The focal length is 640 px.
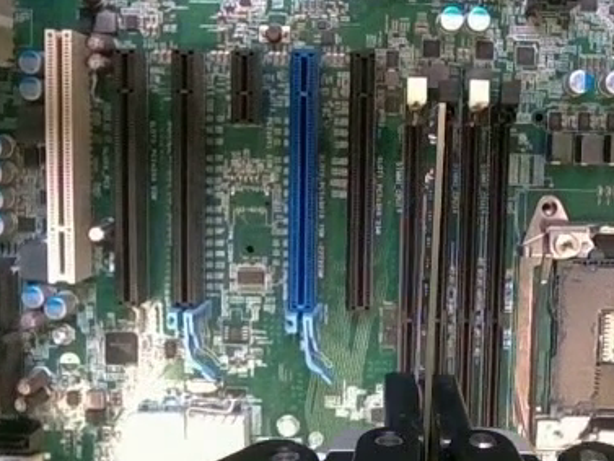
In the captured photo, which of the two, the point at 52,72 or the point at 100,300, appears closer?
the point at 52,72

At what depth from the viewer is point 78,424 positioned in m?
0.249

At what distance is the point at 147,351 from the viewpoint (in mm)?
243

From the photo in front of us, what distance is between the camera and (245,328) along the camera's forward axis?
0.782 ft

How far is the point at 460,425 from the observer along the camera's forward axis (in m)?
0.119

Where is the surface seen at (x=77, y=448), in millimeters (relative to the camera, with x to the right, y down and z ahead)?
(-84, 81, 250)

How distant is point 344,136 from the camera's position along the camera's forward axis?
0.227m

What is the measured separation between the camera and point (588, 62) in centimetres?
21.5

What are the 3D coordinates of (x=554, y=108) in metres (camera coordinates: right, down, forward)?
(0.088, -0.043, 0.218)

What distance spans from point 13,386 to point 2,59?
0.381 feet

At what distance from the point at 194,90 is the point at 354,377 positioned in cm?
11.7

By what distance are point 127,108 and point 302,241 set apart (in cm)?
7.5

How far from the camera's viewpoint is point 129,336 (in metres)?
0.243

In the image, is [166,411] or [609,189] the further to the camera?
[166,411]

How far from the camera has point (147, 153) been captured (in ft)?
0.757

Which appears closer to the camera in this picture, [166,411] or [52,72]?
[52,72]

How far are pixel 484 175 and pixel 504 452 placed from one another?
133mm

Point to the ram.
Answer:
(434, 243)
